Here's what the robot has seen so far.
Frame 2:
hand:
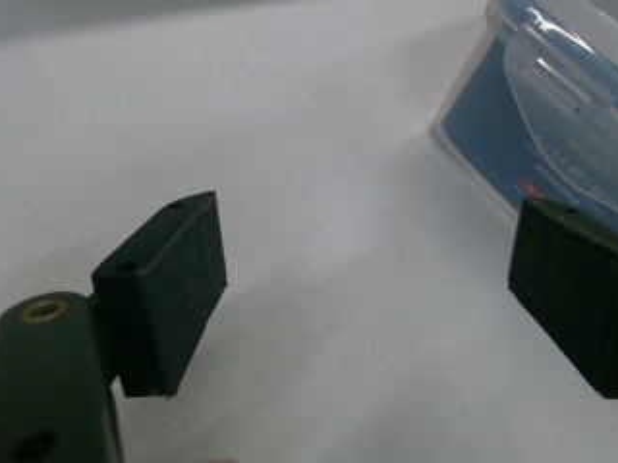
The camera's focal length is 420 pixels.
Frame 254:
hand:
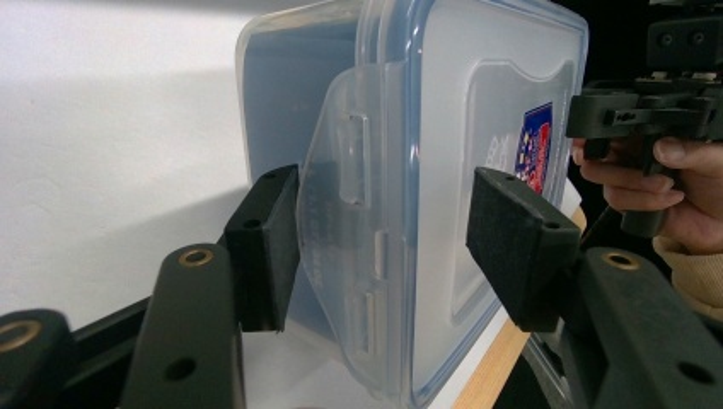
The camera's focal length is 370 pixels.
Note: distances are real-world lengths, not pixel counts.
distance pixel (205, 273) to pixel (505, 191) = 7.0 centimeters
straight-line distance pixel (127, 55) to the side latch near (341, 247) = 15.3 centimeters
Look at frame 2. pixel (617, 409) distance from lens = 13.5 centimeters
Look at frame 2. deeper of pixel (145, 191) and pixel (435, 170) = pixel (435, 170)
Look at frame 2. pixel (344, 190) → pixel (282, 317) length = 5.7 centimeters
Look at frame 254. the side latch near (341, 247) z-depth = 10.6 centimeters
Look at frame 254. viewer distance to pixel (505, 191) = 9.0 centimeters
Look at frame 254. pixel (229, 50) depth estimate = 22.1 centimeters
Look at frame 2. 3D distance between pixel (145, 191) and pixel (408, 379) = 10.4 centimeters
